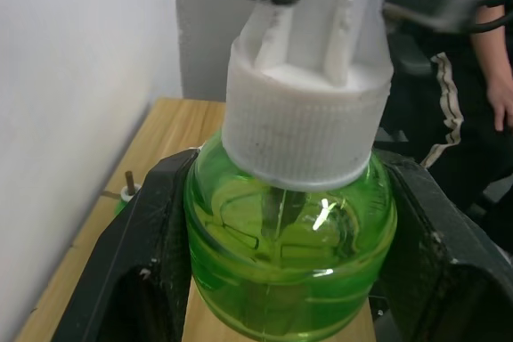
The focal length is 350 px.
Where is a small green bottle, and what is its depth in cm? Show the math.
Position in the image: (266, 272)
Endpoints: (188, 229), (384, 257)
Span in the image = sqrt((384 - 188)**2 + (257 - 229)**2) = 198 px
Physical span ~ 3.8 cm
Distance = focal length * physical span / span in the image = 350 * 3.8 / 198 = 6.7 cm
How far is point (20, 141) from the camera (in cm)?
28.2
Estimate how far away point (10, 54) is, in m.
0.265
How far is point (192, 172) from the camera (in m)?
0.071
